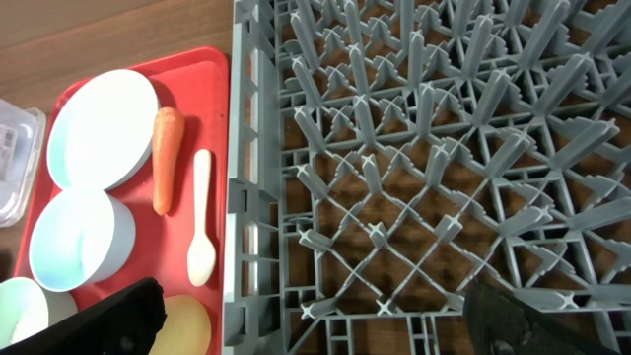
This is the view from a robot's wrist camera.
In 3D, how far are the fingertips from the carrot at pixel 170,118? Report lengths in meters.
That's about 0.352 meters.
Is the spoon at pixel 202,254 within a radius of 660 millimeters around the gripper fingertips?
yep
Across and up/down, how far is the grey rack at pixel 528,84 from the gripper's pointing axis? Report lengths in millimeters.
It's 205 millimeters right and 26 millimeters up.
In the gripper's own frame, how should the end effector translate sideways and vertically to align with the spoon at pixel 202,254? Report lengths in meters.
Go 0.119 meters left and 0.148 meters down.
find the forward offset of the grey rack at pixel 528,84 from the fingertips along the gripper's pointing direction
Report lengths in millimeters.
241 millimeters along the approach axis.
